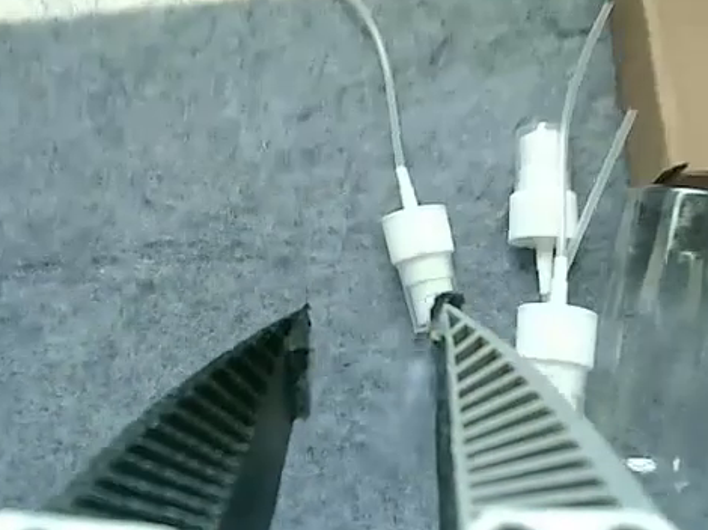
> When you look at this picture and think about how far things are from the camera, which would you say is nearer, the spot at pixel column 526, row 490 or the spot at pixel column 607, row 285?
spot at pixel column 526, row 490
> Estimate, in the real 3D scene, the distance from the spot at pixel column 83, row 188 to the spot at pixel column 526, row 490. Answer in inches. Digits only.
8.8
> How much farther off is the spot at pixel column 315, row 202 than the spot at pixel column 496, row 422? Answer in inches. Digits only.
5.8
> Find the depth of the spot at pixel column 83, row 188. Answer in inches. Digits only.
10.3
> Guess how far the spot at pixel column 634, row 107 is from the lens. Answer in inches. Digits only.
9.0
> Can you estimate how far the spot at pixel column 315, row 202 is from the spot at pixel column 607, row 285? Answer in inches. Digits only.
4.1
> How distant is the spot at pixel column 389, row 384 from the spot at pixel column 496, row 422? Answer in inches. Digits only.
5.1
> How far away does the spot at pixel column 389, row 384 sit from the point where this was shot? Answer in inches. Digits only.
9.1
